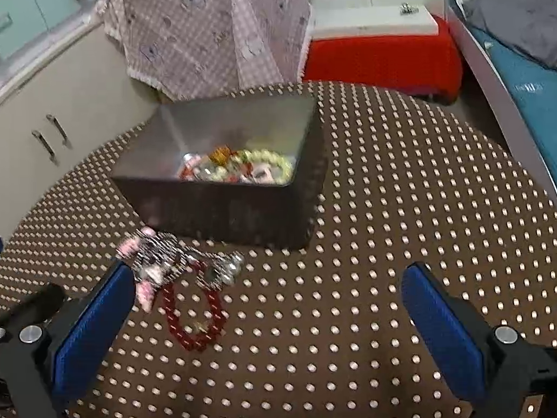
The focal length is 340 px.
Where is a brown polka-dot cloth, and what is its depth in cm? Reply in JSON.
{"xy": [320, 409], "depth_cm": 14.6}
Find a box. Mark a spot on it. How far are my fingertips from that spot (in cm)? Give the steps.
Where the fingertips would meet: pixel (269, 264), depth: about 12.9 cm
Box: pixel (236, 213), depth: about 21.1 cm
Forward = object depth - fingertip depth = 21.1 - 12.9 = 8.2 cm
Right of the fingertips: about -2.0 cm
Down from the fingertips: about -1.1 cm
Distance = sqrt(forward^2 + right^2 + down^2) = sqrt(8.2^2 + (-2.0)^2 + (-1.1)^2) = 8.5 cm
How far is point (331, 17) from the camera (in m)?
1.41
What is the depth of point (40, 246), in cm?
28.8
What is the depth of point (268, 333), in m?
0.19
